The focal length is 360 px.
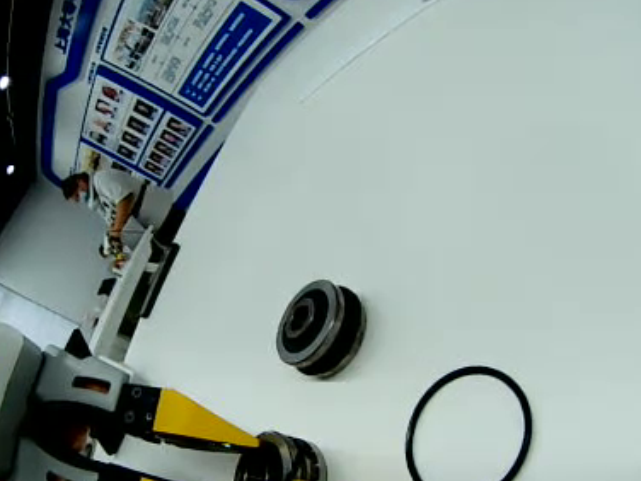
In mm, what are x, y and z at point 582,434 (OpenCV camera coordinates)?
(69, 43, 64)

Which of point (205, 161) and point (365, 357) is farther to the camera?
point (205, 161)

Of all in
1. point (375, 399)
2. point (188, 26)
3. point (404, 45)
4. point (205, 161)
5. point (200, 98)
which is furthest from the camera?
point (205, 161)

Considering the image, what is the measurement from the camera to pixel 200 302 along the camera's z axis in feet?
1.174

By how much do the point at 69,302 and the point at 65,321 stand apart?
0.753ft

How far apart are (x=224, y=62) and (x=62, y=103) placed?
175.0cm

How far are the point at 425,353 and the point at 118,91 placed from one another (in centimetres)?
321.1

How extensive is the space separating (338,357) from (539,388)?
8.4cm

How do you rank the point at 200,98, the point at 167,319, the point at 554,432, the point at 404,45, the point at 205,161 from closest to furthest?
the point at 554,432, the point at 404,45, the point at 167,319, the point at 200,98, the point at 205,161

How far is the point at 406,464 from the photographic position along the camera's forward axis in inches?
3.84

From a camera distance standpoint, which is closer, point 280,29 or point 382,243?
point 382,243

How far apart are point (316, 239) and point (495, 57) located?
169 mm

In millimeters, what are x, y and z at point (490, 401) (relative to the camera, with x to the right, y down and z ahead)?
(52, 45, 91)

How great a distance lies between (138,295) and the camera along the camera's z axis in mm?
1977

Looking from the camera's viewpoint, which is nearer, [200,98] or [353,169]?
[353,169]

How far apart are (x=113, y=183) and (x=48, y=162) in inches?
94.63

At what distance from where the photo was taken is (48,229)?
3549 mm

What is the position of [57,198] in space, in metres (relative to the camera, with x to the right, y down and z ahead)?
(-3.283, -0.712, 3.708)

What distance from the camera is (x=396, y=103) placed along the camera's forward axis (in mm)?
252

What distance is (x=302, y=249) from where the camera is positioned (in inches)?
9.40

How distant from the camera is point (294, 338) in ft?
0.491

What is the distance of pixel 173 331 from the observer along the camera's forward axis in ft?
1.299

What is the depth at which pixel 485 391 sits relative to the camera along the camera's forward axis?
0.094 m
